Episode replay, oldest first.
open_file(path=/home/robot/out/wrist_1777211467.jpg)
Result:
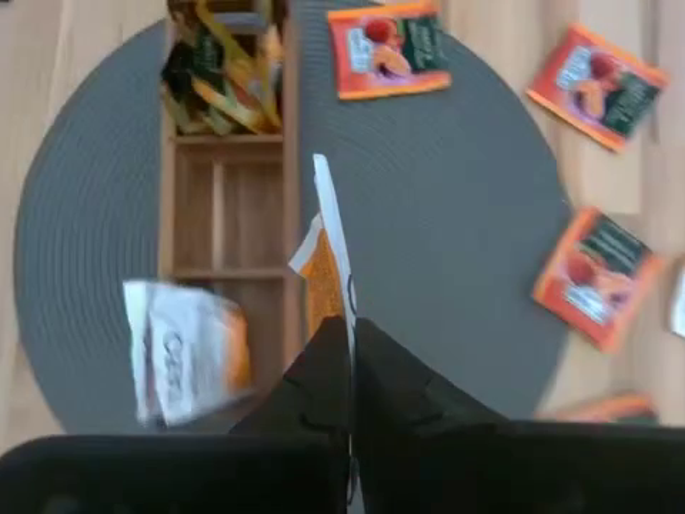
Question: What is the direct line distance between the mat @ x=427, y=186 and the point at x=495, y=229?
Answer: 5.3 centimeters

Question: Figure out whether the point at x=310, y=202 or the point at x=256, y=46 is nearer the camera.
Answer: The point at x=256, y=46

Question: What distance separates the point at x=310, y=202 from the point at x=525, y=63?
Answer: 18.1 centimeters

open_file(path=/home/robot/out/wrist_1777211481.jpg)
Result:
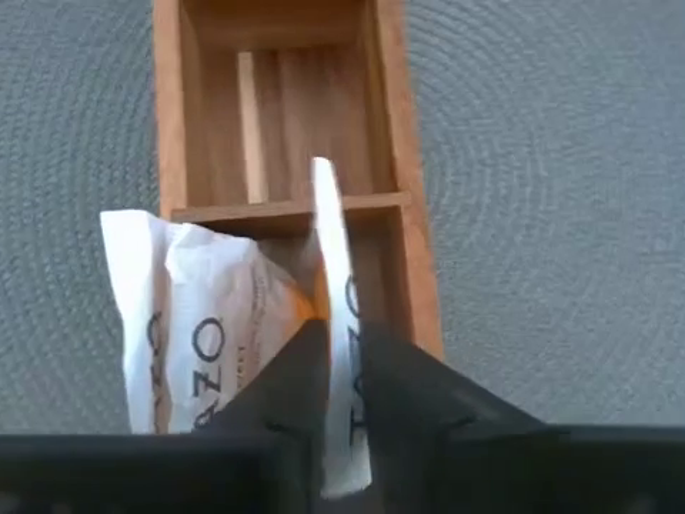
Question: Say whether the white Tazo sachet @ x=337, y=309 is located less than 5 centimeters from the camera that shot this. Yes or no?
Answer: No

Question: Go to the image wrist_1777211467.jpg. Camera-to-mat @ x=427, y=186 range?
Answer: 31.6 centimeters

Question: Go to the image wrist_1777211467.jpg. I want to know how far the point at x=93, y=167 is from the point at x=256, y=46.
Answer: 14.1 centimeters

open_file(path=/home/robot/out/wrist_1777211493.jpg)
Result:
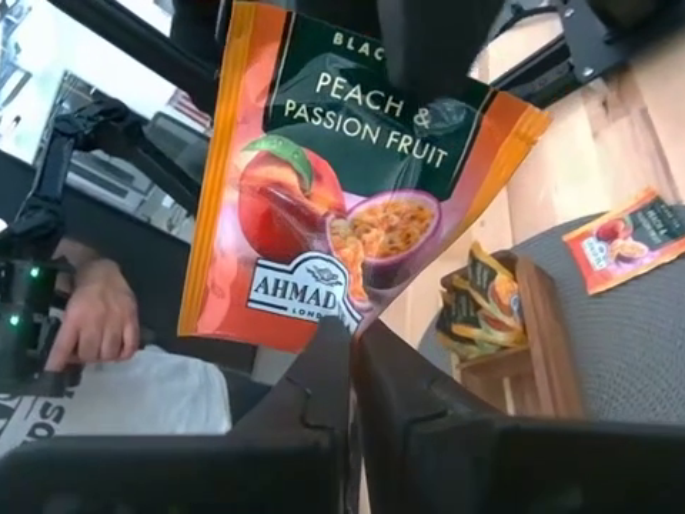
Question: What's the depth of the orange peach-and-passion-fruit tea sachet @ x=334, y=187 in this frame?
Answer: 10.3 centimeters

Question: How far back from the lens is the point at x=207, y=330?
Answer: 10.9 centimeters

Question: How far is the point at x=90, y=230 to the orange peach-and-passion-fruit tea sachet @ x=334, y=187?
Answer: 231.9 centimeters

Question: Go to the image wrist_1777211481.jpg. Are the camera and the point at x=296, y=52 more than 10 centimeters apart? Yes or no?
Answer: Yes

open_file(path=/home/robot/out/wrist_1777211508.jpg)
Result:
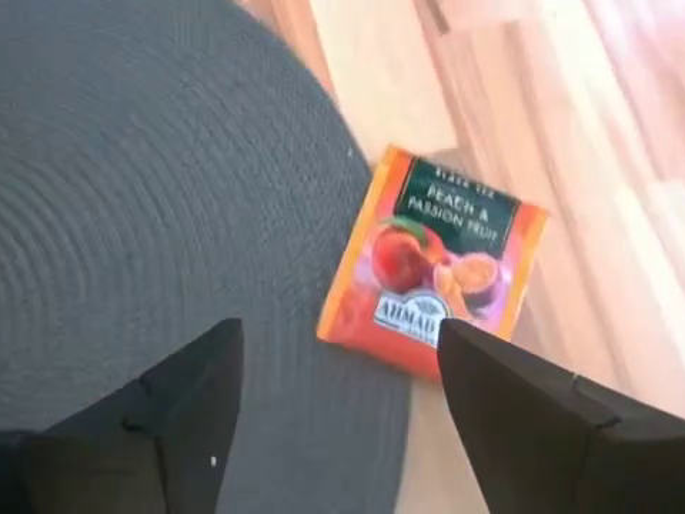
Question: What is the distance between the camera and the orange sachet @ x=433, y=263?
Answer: 16.5 centimeters

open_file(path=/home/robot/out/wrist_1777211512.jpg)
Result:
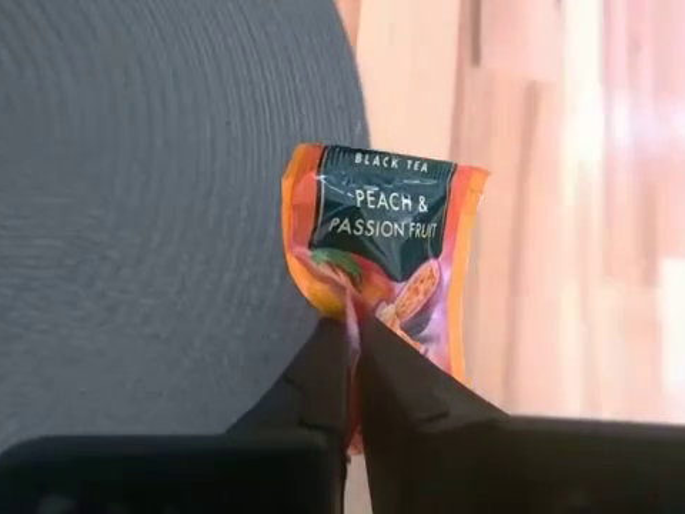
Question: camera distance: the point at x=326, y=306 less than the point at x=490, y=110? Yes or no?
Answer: Yes

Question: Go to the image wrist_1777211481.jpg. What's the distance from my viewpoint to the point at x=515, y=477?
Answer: 4.6 centimeters

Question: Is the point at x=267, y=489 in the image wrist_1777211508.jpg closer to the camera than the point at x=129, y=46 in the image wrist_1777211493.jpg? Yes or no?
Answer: Yes

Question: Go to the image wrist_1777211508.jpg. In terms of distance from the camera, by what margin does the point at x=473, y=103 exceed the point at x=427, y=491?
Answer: 3.7 centimeters

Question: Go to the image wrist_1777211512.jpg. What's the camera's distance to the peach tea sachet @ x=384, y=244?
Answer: 11.8 centimeters

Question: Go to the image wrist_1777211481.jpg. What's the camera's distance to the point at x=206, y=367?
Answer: 9.9 centimeters

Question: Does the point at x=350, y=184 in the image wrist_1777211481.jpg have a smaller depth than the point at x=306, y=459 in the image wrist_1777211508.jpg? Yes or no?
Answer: No

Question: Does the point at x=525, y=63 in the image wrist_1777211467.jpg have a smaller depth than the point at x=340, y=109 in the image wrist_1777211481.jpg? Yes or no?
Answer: No

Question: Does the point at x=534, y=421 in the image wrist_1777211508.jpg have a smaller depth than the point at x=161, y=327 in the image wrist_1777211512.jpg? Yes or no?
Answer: Yes

